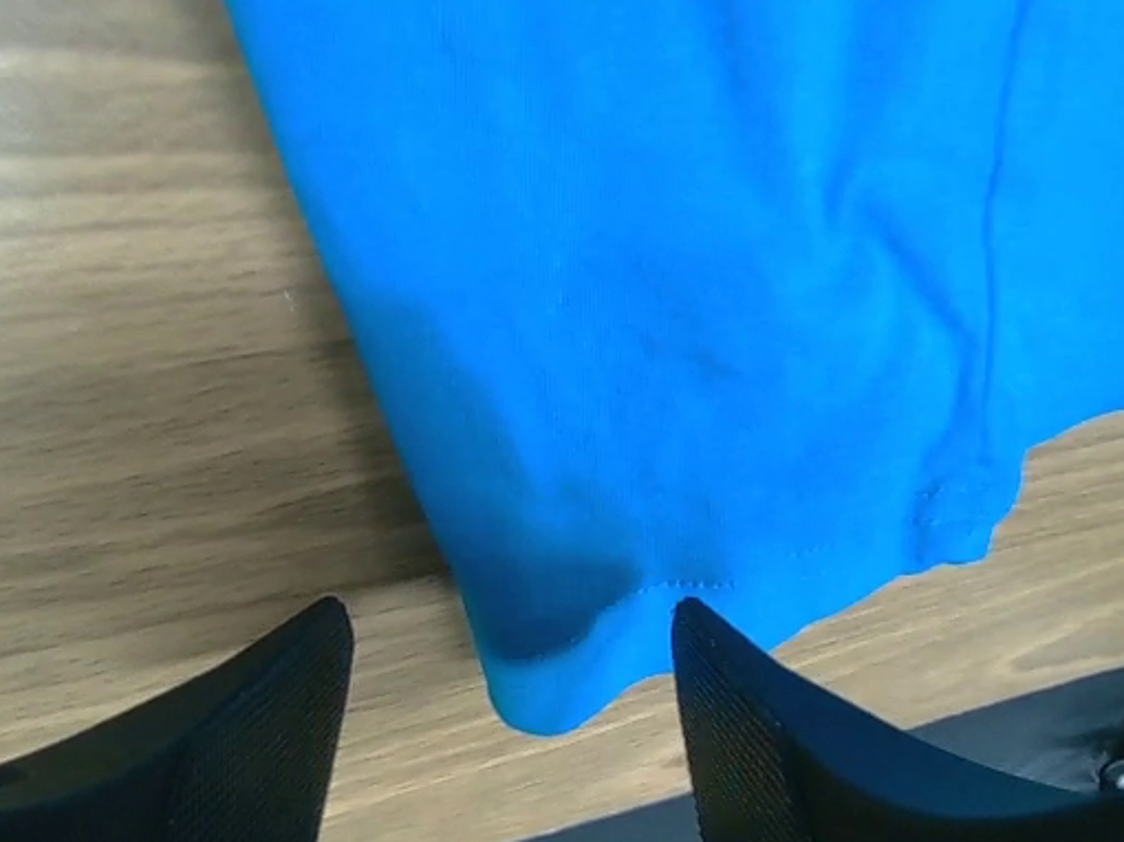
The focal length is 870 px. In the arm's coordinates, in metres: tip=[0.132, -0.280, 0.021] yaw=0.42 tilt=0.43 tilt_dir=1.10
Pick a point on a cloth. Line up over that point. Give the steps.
Cloth: at (728, 270)
Where the gripper would land: (494, 579)
Gap right in the image ≈ 0.042 m
Gap up in the image ≈ 0.052 m
Image right, in the arm's axes = (cos(yaw), sin(yaw)) = (cos(0.42), sin(0.42)) = (0.913, 0.408)
Image up, in the arm's axes = (-sin(yaw), cos(yaw)) = (-0.408, 0.913)
Move = gap right × image right + gap up × image up = 0.042 × (0.913, 0.408) + 0.052 × (-0.408, 0.913) = (0.017, 0.065) m
Goal = tip + move = (0.132, -0.280) + (0.017, 0.065) = (0.149, -0.215) m
Length of the move = √(0.017² + 0.065²) = 0.067 m
Lined up already (within 0.02 m)? 0.067 ≥ 0.02, so no
